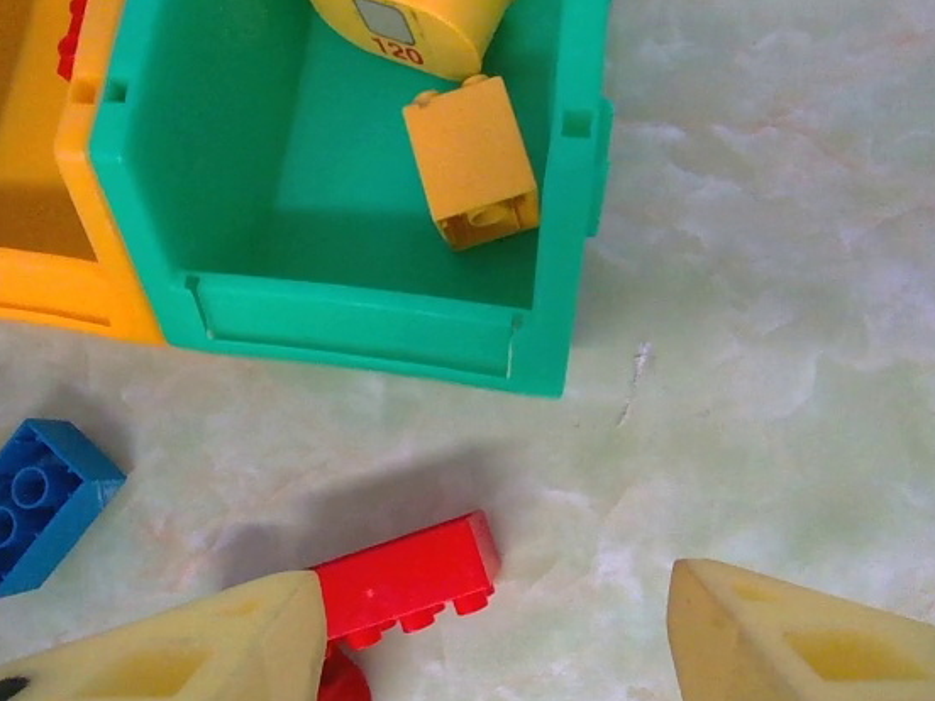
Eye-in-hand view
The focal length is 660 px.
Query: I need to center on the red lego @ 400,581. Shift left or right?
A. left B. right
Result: A
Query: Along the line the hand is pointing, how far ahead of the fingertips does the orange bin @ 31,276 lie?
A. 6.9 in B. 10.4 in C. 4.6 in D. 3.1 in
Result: C
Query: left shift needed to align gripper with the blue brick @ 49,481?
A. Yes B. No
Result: A
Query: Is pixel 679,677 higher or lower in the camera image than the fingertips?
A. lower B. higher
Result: A
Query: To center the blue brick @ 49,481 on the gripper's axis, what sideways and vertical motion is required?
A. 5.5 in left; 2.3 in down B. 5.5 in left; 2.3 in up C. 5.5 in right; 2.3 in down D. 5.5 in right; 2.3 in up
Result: A
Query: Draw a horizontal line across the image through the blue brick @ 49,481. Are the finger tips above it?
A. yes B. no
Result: B
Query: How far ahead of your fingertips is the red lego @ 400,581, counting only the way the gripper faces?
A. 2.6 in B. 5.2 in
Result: A
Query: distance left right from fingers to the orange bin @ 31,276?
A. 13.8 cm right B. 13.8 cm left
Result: B
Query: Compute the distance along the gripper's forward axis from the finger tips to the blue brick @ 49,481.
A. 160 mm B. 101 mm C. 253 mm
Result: B
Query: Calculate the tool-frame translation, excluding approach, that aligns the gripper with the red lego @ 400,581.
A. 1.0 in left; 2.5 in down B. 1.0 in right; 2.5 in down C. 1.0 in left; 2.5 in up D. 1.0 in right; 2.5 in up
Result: A
